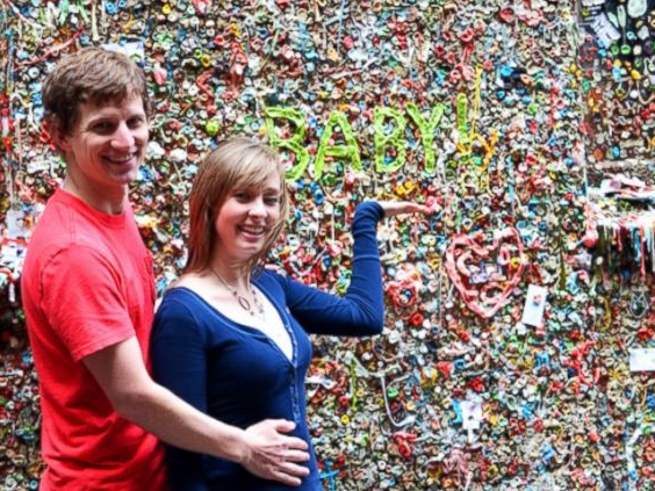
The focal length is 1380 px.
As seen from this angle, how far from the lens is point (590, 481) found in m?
4.05

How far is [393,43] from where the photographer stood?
12.7 feet

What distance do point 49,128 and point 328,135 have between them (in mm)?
1097

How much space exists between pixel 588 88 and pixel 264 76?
121cm

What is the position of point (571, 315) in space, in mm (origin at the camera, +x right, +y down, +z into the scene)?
(715, 204, 4038)

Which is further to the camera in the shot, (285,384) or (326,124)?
(326,124)

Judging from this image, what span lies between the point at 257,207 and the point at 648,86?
2.01 m

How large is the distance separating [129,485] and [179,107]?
3.95 ft

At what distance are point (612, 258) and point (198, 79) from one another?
1.37 m

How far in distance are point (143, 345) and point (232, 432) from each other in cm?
27

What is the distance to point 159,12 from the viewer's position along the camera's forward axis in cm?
364

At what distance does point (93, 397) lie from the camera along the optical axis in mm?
2812

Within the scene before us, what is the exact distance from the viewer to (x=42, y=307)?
275 cm

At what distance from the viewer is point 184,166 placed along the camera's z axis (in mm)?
3671

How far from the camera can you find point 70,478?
2829 mm

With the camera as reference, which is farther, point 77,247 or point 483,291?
point 483,291

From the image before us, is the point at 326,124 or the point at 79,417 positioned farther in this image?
the point at 326,124

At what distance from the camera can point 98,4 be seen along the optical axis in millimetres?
3578

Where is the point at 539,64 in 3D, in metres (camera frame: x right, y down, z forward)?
(0.61, -0.52, 4.00)

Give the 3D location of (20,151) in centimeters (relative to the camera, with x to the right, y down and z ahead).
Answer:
(-79, -24, 355)

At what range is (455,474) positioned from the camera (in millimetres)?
3914
